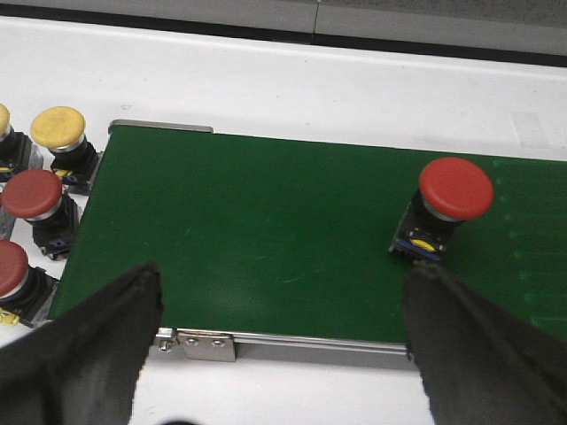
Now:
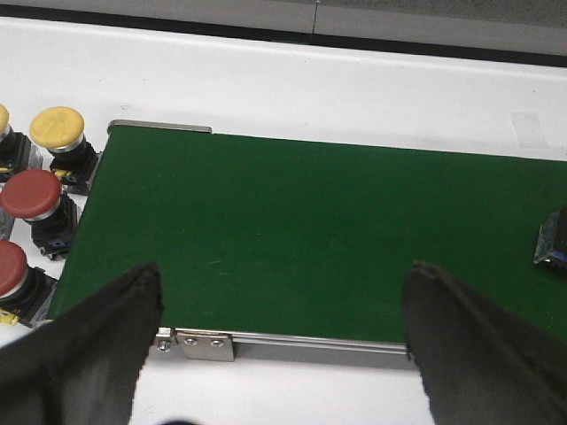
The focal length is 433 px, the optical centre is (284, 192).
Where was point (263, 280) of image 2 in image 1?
[263, 280]
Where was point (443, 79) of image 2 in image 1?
[444, 79]
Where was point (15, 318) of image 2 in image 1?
[16, 318]
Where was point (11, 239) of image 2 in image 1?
[11, 239]
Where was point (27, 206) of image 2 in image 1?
[28, 206]
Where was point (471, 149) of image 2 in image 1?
[472, 149]
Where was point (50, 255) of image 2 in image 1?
[50, 255]
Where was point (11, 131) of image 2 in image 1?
[11, 131]
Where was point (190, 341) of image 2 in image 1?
[191, 341]
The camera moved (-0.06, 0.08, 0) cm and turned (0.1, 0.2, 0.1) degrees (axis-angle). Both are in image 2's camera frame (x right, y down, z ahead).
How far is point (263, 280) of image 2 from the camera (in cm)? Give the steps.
Match in image 1: (263, 280)
Lens distortion: small
With the camera's turn undone = (263, 280) rotated by (-0.1, -0.2, -0.1) degrees = (262, 281)
Disparity in x = 262 - 263 = -1 px, too small to triangulate
Depth by eye ≈ 27.6 cm
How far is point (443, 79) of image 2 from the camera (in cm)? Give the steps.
Match in image 1: (444, 79)
Lens distortion: small
With the camera's turn undone = (444, 79) rotated by (-0.1, -0.2, -0.1) degrees = (442, 80)
Disparity in x = 442 - 443 = -1 px, too small to triangulate
Depth by eye ≈ 47.6 cm
